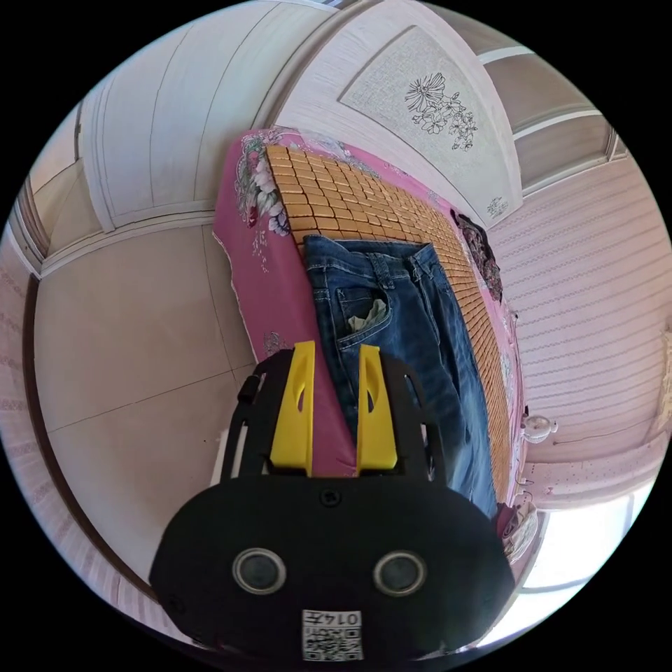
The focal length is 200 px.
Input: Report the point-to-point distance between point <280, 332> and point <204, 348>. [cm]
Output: approx. 50.0cm
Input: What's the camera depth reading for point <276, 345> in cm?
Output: approx. 36.2cm
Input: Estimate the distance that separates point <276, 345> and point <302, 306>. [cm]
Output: approx. 13.5cm
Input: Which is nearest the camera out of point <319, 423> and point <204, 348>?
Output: point <319, 423>
